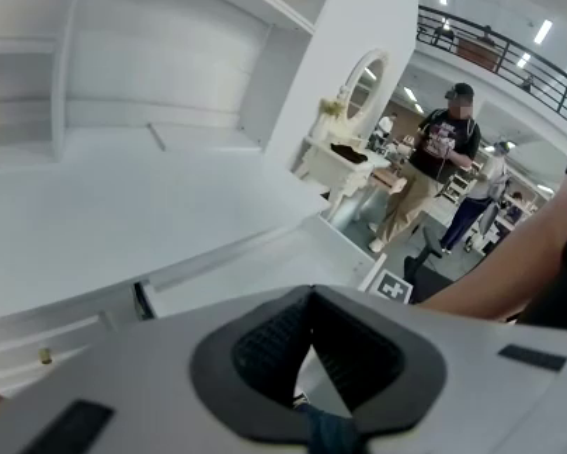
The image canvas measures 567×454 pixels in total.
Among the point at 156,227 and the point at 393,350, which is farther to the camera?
the point at 156,227

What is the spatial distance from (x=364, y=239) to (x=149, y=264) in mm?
2173

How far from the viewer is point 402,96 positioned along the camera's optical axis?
4332 mm

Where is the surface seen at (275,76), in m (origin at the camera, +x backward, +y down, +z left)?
(-0.697, -0.581, 0.043)

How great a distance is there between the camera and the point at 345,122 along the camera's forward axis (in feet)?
4.883

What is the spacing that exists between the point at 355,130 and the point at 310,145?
56.5cm

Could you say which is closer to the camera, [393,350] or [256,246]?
[393,350]

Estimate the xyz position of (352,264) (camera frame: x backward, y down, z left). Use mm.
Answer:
(-684, 130, -226)

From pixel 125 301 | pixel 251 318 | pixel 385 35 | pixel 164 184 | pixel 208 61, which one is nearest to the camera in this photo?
pixel 251 318

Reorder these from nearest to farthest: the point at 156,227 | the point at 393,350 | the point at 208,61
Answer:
the point at 393,350, the point at 156,227, the point at 208,61

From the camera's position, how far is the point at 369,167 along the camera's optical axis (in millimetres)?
1438

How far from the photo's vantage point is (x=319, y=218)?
0.721 meters

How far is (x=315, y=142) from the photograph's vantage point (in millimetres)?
1324

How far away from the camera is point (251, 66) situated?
73.2cm

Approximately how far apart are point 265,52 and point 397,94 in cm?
554.3

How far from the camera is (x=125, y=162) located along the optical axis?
0.470 metres

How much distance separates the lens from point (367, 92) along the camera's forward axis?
157.7 centimetres

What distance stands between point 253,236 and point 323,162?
3.383ft

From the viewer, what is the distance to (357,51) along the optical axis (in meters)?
1.045

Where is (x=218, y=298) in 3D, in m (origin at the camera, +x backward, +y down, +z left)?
(-0.467, 0.160, 0.144)

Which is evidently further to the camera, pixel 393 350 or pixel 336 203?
pixel 336 203

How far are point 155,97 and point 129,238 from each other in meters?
0.550

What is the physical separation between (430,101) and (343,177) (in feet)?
16.451
